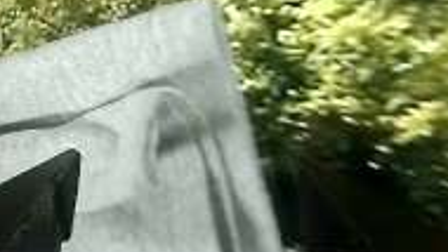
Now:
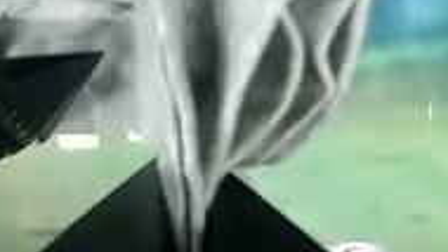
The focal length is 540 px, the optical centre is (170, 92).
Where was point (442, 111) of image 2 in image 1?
out of view
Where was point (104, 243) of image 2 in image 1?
on the gripper
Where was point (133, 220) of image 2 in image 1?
on the gripper
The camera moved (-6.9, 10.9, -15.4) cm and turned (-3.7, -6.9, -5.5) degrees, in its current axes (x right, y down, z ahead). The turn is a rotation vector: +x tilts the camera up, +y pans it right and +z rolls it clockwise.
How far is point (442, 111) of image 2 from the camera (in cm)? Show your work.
In image 1: out of view, so can't triangulate
Estimated depth ≈ 35.6 cm
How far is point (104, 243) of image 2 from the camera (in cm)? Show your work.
In image 1: it moves with the camera, so can't triangulate
Estimated depth ≈ 10.3 cm
